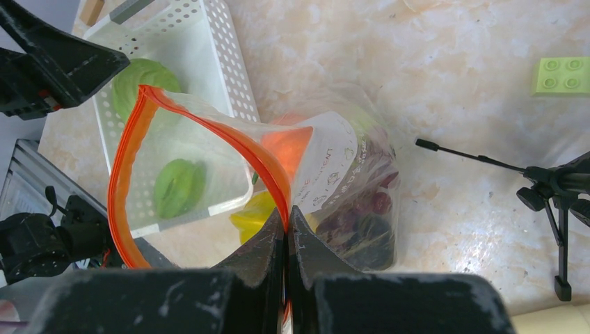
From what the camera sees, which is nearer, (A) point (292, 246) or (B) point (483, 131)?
(A) point (292, 246)

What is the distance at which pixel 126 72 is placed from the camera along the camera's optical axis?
0.385 meters

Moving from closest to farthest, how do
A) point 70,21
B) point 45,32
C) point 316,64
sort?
point 45,32 → point 316,64 → point 70,21

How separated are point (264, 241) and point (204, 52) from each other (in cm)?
41.3

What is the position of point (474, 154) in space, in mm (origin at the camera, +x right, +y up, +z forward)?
(187, 15, 313)

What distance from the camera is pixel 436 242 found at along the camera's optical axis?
328 mm

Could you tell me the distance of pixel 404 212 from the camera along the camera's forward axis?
0.340 meters

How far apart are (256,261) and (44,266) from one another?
0.488 meters

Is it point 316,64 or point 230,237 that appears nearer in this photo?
point 316,64

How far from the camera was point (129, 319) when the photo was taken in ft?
0.100

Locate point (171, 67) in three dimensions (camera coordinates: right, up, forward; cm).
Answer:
(-19.1, 15.8, 46.3)

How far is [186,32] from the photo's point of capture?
1.478ft

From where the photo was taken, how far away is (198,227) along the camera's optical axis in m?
0.450

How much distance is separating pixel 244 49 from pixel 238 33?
25 millimetres

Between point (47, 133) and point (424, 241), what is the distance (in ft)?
2.302

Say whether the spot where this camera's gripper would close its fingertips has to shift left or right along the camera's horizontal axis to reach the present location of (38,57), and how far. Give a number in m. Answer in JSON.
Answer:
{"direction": "left", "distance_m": 0.205}

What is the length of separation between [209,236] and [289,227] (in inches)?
14.28

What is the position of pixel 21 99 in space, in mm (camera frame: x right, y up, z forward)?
(-234, 59, 254)

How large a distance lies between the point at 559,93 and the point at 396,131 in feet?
0.483

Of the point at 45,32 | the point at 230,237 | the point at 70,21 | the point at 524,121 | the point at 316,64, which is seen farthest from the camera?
the point at 70,21

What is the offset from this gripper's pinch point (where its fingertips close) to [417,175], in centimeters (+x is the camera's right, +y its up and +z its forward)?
(14.0, 1.3, 18.5)

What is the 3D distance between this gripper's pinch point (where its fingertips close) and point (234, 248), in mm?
305

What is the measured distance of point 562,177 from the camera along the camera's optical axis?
228mm

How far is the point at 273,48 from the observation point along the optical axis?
1.310ft

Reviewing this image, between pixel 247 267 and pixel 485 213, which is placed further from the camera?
pixel 485 213

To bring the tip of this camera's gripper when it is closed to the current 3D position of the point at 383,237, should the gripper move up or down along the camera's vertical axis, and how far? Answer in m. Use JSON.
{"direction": "down", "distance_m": 0.052}

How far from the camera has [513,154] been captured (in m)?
0.300
